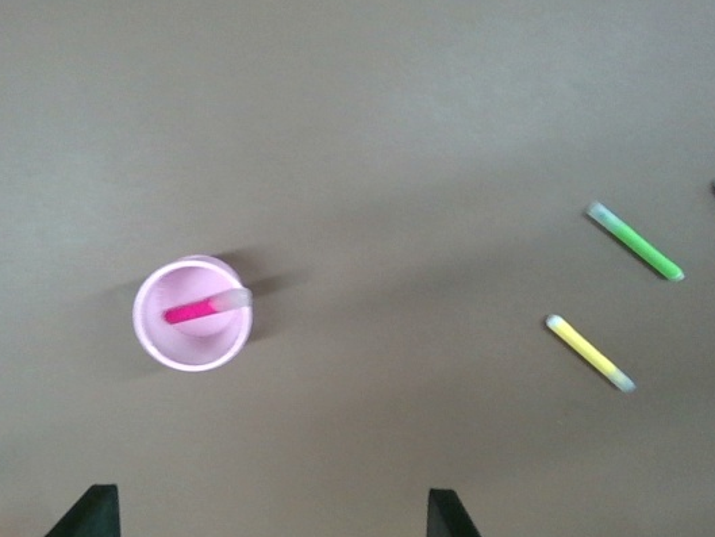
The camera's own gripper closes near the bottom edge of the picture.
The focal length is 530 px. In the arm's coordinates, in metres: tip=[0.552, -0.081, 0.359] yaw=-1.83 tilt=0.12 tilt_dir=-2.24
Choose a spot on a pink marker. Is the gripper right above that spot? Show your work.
Pink marker: at (229, 299)
Where the gripper would land: (256, 331)
Gap right in the image ≈ -0.022 m
Gap up in the image ≈ 0.043 m
Image right, in the arm's axes = (cos(yaw), sin(yaw)) = (cos(-1.83), sin(-1.83)) = (-0.256, -0.967)
Image up, in the arm's axes = (-sin(yaw), cos(yaw)) = (0.967, -0.256)
Move = gap right × image right + gap up × image up = -0.022 × (-0.256, -0.967) + 0.043 × (0.967, -0.256) = (0.047, 0.010) m
New position = tip + move = (0.552, -0.081) + (0.047, 0.010) = (0.599, -0.071) m
Distance to move = √(0.047² + 0.010²) = 0.048 m
Lined up (within 0.02 m)? 0.048 ≥ 0.02, so no
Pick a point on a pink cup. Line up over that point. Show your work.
Pink cup: at (199, 345)
Where the gripper would land: (256, 331)
Gap right in the image ≈ -0.054 m
Gap up in the image ≈ -0.006 m
Image right, in the arm's axes = (cos(yaw), sin(yaw)) = (cos(-1.83), sin(-1.83)) = (-0.256, -0.967)
Image up, in the arm's axes = (-sin(yaw), cos(yaw)) = (0.967, -0.256)
Move = gap right × image right + gap up × image up = -0.054 × (-0.256, -0.967) + (-0.006) × (0.967, -0.256) = (0.008, 0.054) m
New position = tip + move = (0.552, -0.081) + (0.008, 0.054) = (0.560, -0.027) m
Distance to move = √(0.008² + 0.054²) = 0.055 m
Lined up before the move (within 0.02 m)? 0.055 ≥ 0.02, so no
